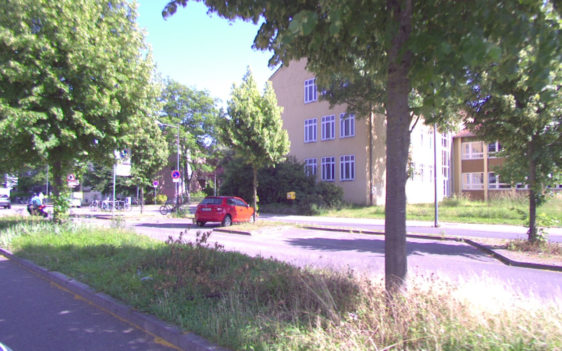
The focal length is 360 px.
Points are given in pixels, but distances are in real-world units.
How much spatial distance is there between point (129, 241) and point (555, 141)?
437 inches

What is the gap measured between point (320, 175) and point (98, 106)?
23.3 m

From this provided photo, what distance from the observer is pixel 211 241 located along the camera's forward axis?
11451 millimetres

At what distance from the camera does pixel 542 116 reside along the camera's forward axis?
26.6 ft

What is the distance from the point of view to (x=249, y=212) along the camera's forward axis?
1914 cm

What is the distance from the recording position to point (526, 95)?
28.2 feet

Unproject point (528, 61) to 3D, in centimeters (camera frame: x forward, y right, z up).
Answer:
(250, 176, 78)

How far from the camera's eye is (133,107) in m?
11.4

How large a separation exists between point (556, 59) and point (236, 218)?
1628 cm

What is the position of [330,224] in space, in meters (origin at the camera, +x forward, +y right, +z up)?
(18.07, 2.48, -2.40)

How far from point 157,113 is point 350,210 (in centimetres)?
1595

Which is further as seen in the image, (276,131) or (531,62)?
(276,131)

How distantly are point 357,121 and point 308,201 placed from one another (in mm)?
8813

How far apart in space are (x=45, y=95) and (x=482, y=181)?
4786 cm

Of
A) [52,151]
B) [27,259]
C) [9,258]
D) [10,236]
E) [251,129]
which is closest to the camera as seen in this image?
[27,259]

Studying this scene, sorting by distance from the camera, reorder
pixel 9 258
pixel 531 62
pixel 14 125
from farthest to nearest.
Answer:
pixel 14 125, pixel 9 258, pixel 531 62

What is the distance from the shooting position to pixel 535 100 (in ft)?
27.9

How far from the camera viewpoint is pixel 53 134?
1024 cm

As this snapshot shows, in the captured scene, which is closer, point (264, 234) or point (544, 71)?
point (544, 71)

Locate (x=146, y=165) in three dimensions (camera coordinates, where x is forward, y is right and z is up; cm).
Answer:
(2406, -861, 65)

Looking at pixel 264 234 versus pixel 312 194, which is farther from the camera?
pixel 312 194

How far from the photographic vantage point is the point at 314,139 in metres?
32.9

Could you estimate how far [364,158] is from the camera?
29.0m
